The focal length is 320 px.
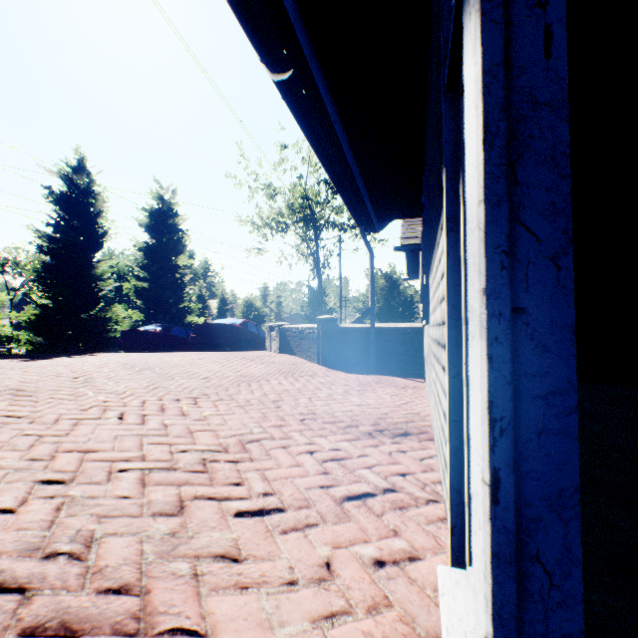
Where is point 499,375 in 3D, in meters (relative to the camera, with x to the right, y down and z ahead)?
(0.30, 0.09, 0.53)

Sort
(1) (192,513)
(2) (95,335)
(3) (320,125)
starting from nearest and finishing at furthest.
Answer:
(1) (192,513), (3) (320,125), (2) (95,335)

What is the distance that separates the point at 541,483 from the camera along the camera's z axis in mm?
528

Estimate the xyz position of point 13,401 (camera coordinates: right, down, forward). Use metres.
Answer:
(-3.60, 0.97, 3.76)

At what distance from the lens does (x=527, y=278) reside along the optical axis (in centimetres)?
54

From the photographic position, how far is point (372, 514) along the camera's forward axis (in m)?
1.71

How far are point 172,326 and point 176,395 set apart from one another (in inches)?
427

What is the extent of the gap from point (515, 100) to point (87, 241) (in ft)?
63.0

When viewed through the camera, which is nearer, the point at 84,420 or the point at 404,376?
the point at 84,420

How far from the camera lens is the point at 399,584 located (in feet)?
4.11

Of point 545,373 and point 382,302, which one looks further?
point 382,302

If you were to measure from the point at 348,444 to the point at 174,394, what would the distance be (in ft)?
9.20

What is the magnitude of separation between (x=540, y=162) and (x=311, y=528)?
5.64 feet

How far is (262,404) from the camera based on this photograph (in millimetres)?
3980

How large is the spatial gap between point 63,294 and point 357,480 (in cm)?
1800

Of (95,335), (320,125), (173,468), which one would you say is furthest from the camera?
(95,335)

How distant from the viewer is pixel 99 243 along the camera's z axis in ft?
52.6

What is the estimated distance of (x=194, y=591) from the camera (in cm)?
120

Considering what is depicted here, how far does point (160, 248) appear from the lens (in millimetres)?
20219

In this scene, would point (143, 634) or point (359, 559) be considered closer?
point (143, 634)

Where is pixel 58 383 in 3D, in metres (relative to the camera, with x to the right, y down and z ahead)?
(-3.85, 0.95, 4.71)

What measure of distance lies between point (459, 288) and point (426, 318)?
228 centimetres

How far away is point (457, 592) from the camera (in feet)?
3.40
